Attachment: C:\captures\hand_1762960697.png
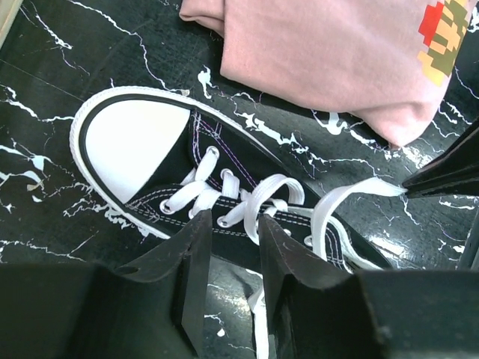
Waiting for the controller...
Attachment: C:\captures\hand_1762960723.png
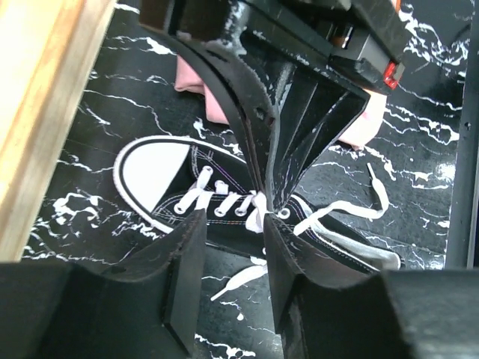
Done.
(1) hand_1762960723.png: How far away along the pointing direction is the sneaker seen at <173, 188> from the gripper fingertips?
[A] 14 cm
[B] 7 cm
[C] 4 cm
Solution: B
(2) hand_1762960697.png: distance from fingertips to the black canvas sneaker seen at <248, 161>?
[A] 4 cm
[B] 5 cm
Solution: B
